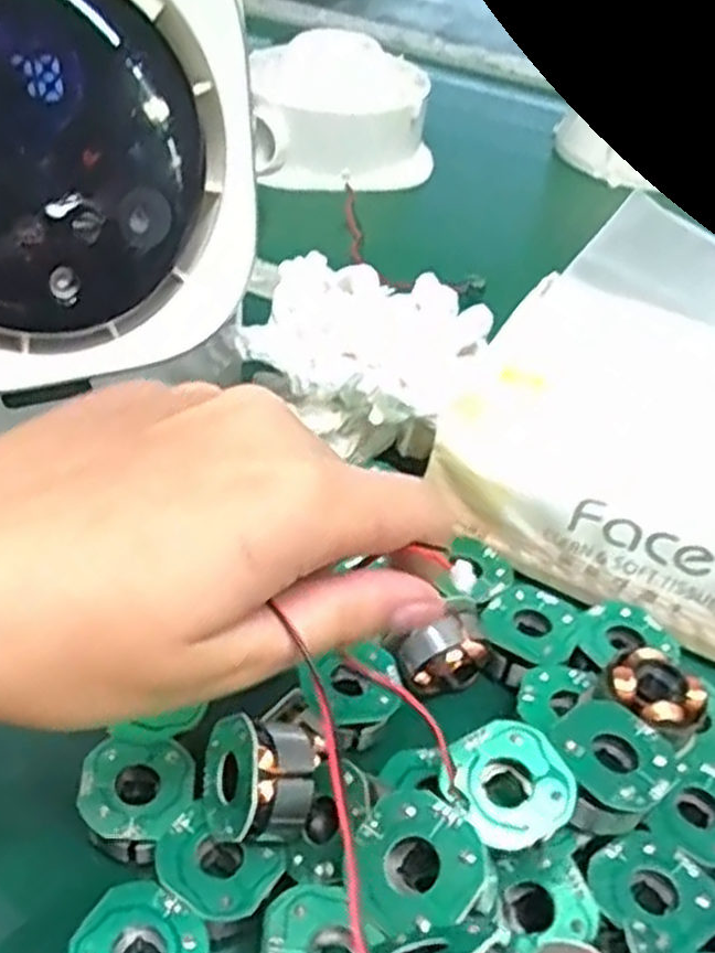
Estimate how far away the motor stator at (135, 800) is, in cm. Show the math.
Edge pixels: (135, 742), (135, 864)
Physical size ≈ 3.4 cm
Apparent size = 864 - 742 = 122 px
Focal length ≈ 880 px
Distance = focal length * physical size / apparent size = 880 * 3.4 / 122 = 24.5 cm
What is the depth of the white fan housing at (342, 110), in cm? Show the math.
Edge pixels: (250, 90), (430, 90)
Physical size ≈ 11.8 cm
Apparent size = 430 - 250 = 180 px
Distance = focal length * physical size / apparent size = 880 * 11.8 / 180 = 57.7 cm
